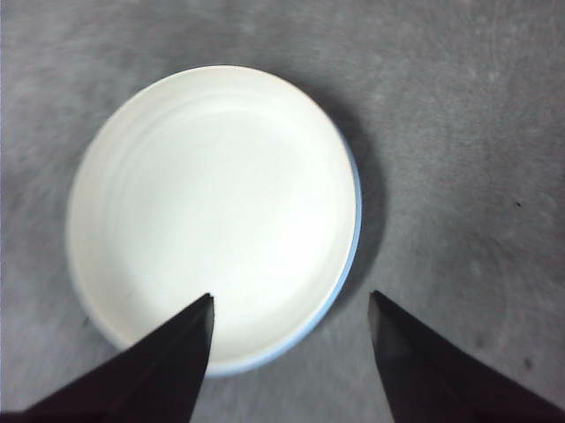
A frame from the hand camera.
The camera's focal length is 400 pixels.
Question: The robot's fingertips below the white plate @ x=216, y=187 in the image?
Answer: Yes.

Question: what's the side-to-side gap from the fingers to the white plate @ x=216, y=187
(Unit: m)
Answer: Left: 0.053 metres.

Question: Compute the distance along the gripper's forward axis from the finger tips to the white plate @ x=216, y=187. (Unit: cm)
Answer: 16.9 centimetres.

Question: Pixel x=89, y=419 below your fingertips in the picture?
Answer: Yes.

